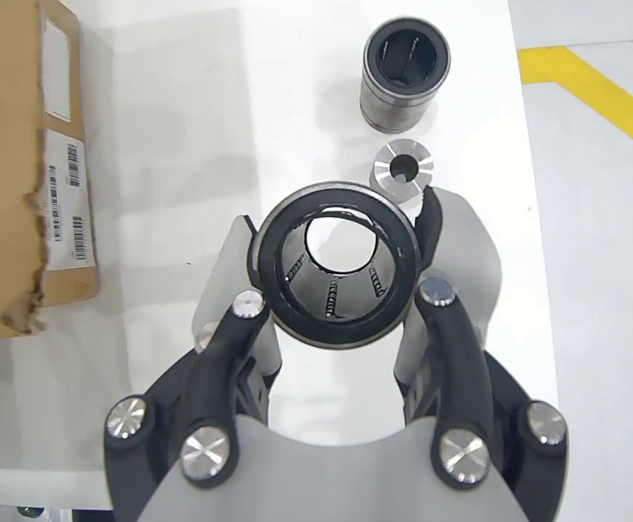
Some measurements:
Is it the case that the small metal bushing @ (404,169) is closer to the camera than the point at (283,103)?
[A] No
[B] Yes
[B] Yes
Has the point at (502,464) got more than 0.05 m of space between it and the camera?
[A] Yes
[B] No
[A] Yes
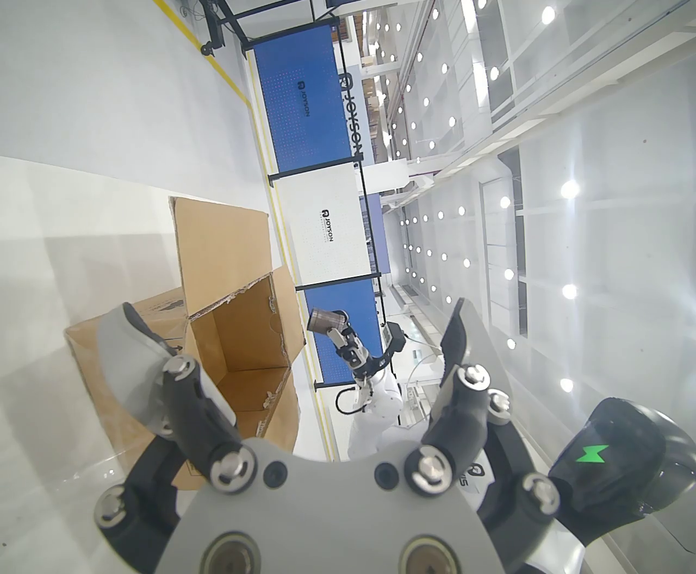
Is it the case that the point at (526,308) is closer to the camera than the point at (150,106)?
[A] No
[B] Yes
[A] No
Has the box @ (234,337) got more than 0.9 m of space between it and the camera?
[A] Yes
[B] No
[B] No
